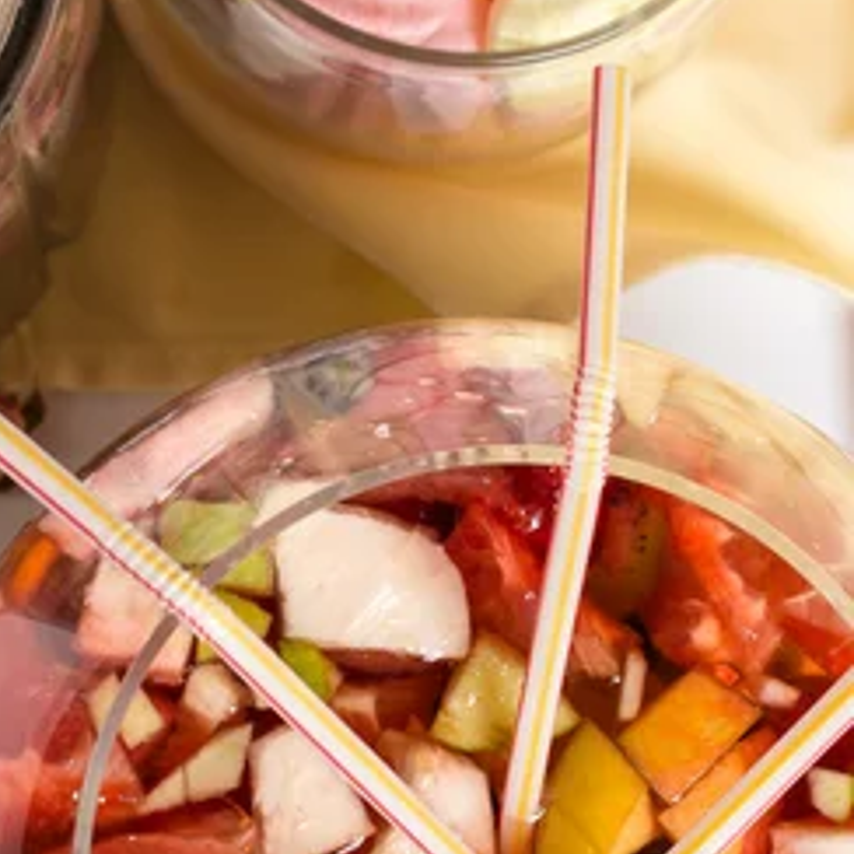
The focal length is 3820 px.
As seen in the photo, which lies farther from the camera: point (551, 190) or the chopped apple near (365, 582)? point (551, 190)
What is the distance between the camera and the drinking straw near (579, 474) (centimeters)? roughly 57.8 centimeters
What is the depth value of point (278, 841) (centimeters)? roughly 60.5 centimeters
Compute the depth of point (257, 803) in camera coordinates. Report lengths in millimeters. roughly 605 millimeters
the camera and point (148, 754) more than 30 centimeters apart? yes
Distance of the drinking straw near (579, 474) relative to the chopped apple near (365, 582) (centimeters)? roughly 4.7 centimeters
